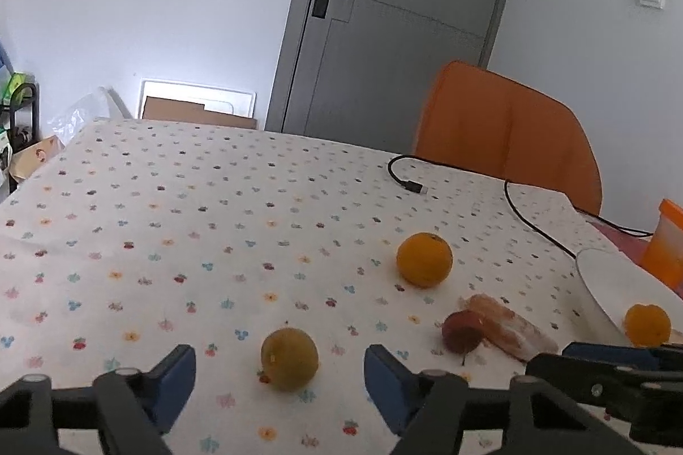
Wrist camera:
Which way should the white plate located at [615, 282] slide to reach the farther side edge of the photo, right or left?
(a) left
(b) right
(a)
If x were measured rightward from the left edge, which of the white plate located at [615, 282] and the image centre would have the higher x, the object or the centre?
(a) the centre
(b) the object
(b)
